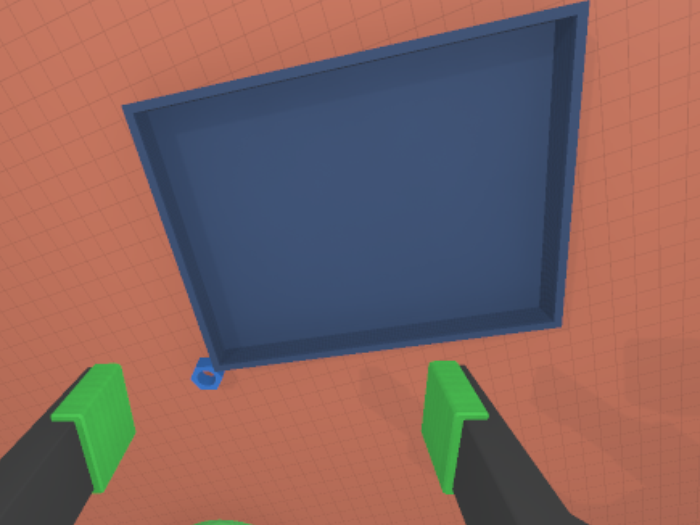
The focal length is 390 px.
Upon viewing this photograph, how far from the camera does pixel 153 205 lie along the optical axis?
6.92 inches

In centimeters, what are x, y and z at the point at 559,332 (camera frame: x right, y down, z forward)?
(10.5, 3.6, 22.1)

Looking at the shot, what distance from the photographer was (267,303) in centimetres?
19.8

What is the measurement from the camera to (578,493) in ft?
0.898

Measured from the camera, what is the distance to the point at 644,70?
172 mm

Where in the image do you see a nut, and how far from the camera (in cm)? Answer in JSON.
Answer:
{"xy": [203, 377], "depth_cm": 21.4}

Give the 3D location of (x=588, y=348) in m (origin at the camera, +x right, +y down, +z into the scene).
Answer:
(0.122, 0.046, 0.226)

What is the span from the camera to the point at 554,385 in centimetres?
23.6

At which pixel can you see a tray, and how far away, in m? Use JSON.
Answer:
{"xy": [375, 192], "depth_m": 0.179}

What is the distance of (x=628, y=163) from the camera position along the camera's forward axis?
187 mm

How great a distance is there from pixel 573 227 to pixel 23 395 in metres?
0.318

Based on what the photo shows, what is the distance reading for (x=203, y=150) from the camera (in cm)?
16.5

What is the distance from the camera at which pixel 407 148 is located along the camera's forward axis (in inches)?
6.81
